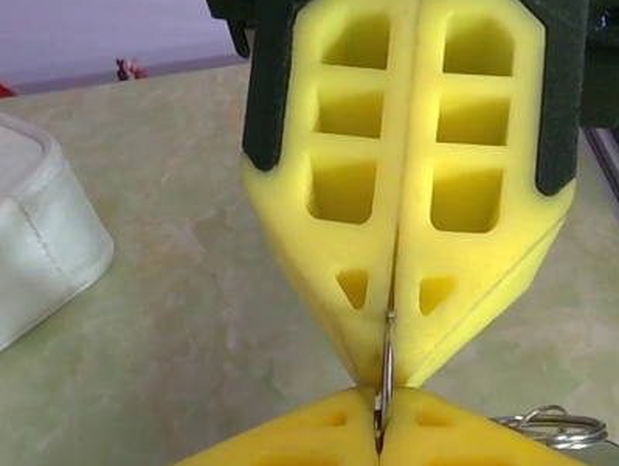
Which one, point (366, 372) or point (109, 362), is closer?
point (366, 372)

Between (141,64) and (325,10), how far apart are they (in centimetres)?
71.4

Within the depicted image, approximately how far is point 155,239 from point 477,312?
0.400 m

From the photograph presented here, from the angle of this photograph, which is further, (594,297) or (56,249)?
(56,249)

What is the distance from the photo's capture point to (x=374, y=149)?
3.59 inches

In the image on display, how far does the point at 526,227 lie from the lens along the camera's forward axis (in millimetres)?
87

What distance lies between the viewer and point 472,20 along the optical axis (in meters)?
0.092

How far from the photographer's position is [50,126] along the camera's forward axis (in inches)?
25.73

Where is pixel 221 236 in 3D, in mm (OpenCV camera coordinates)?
(-63, 2, 451)

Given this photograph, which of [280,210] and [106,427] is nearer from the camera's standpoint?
[280,210]

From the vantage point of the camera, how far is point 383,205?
90mm

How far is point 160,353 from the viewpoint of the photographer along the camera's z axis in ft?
1.242

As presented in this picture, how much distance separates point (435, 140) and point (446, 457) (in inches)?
1.72

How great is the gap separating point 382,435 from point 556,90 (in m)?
0.055

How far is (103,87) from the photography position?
0.707 meters

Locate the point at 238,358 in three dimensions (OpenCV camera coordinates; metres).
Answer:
(-0.040, 0.071, 0.363)

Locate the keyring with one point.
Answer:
(387, 375)

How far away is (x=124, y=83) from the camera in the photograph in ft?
2.317
